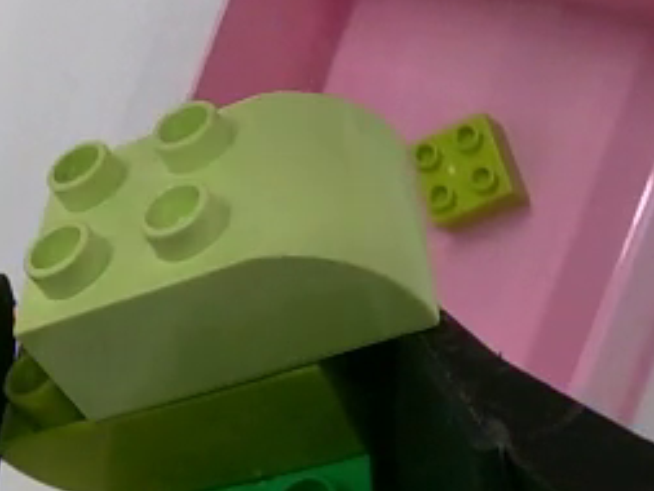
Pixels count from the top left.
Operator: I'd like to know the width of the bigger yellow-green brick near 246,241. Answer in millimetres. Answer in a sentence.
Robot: The bigger yellow-green brick near 246,241 has a width of 36 millimeters.
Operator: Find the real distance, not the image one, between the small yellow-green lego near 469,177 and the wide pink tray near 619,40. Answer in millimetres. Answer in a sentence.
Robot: Taking depth into account, the small yellow-green lego near 469,177 and the wide pink tray near 619,40 are 71 millimeters apart.
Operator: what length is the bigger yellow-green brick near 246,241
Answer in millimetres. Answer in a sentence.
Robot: The estimated length of the bigger yellow-green brick near 246,241 is 51 millimeters.
